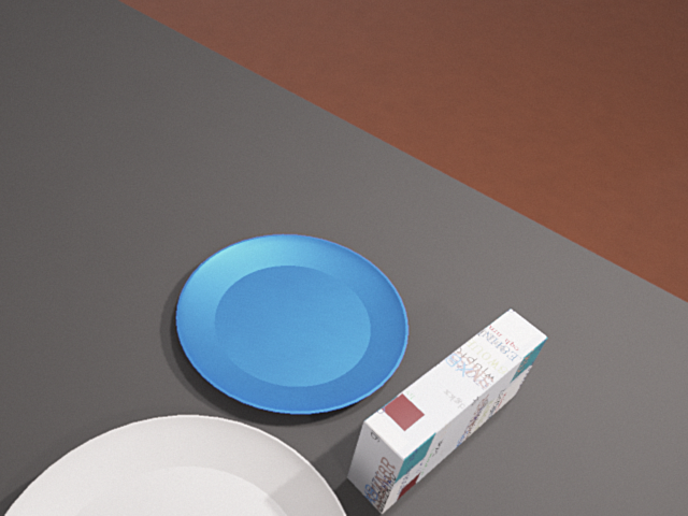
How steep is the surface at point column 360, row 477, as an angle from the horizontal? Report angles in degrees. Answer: 90 degrees.
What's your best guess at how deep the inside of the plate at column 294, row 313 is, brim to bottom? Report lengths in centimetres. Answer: 1 cm.
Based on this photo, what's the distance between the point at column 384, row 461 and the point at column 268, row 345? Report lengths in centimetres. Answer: 16 cm.
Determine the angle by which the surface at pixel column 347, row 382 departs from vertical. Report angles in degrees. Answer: 74 degrees.
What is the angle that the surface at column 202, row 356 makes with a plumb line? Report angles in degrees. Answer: 70 degrees.
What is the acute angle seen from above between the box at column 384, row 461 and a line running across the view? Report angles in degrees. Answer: 43 degrees.
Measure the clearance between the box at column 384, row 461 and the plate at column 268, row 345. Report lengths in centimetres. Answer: 3 cm.
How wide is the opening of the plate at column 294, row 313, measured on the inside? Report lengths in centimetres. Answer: 19 cm.
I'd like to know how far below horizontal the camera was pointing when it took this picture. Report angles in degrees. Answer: 44 degrees.
